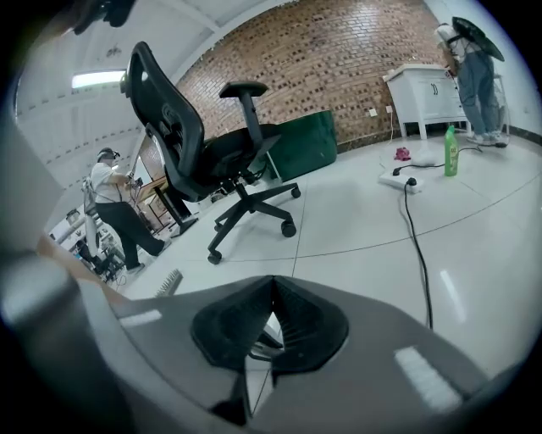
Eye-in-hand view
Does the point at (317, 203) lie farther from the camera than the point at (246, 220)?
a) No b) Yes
a
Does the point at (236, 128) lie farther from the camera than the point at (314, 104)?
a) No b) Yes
b
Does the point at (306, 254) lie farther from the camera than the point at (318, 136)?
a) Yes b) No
b
